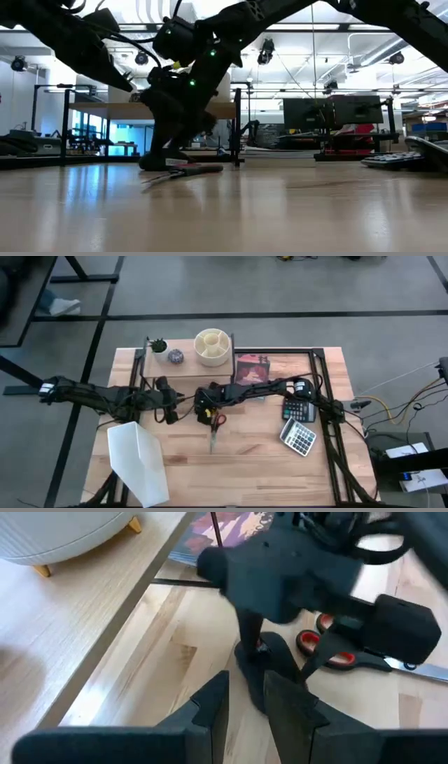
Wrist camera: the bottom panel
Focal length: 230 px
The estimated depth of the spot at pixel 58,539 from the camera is 0.17m.
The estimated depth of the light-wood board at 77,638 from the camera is 0.15m.
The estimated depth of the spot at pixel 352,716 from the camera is 0.22m.
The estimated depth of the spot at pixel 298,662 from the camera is 0.27m.
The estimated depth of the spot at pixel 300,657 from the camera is 0.27m.
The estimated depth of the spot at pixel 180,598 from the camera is 0.37m.
